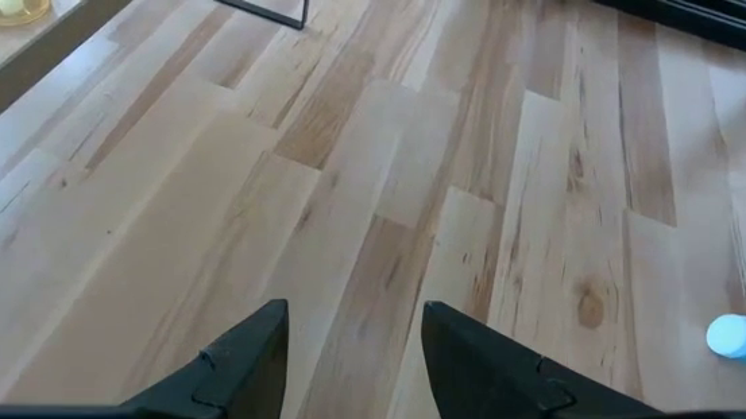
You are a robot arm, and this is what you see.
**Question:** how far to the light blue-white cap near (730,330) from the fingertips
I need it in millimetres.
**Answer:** 290 mm

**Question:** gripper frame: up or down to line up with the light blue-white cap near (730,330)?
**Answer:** down

